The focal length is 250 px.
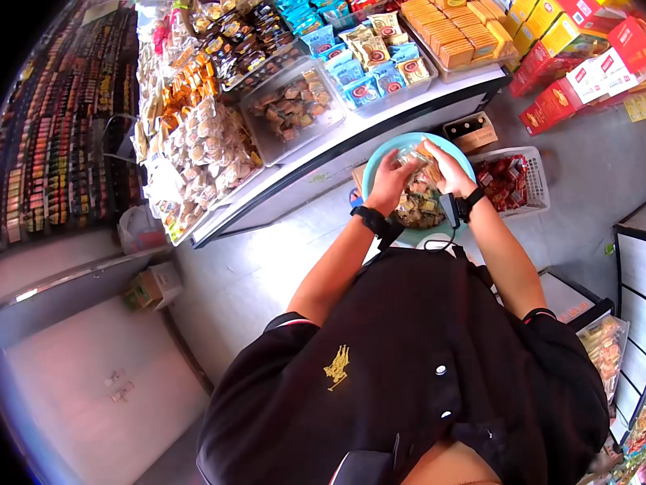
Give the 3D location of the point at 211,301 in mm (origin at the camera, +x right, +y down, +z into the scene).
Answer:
(-1027, 516, 2053)

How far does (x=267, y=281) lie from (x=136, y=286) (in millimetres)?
1757

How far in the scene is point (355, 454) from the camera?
13.2 centimetres

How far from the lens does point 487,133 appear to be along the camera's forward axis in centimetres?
91.8

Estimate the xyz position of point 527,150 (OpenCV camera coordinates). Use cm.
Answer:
(111.3, -54.1, 96.2)

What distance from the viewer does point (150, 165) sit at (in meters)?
0.867

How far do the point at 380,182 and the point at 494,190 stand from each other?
109.4 centimetres

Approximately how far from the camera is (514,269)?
0.346 metres

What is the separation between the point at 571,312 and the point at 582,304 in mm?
85

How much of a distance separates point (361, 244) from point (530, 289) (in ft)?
1.066

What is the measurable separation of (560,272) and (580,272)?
0.174 metres

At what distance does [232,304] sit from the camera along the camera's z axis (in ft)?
6.391

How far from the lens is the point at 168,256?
2.201 meters

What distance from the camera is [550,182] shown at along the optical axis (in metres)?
1.006

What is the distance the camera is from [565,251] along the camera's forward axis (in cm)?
97.6

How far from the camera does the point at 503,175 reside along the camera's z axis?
3.671ft

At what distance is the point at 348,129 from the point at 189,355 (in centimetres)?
308.5

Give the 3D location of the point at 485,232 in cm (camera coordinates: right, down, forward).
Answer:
(30.8, -2.2, 40.3)
